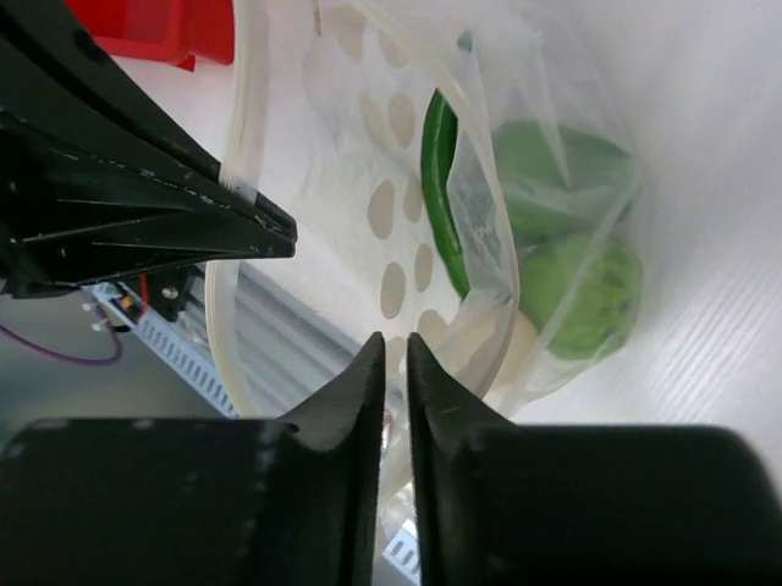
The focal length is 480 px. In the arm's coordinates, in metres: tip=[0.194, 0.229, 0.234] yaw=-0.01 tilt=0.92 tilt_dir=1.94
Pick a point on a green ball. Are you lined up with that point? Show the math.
Green ball: at (595, 329)
Spot straight below the gripper: (521, 305)
Error right in the picture ≈ 0.046 m
Error up in the picture ≈ -0.015 m
Picture right, in the arm's axes = (cos(yaw), sin(yaw)) = (cos(-0.01), sin(-0.01)) = (1.000, -0.010)
Picture up, in the arm's axes = (-sin(yaw), cos(yaw)) = (0.010, 1.000)
Move = error right × picture right + error up × picture up = 0.046 × (1.000, -0.010) + (-0.015) × (0.010, 1.000) = (0.046, -0.015) m
New position = tip + move = (0.194, 0.229) + (0.046, -0.015) = (0.240, 0.214) m
Distance to move = √(0.046² + (-0.015)²) = 0.048 m
Lined up (within 0.02 m)? 0.048 ≥ 0.02, so no
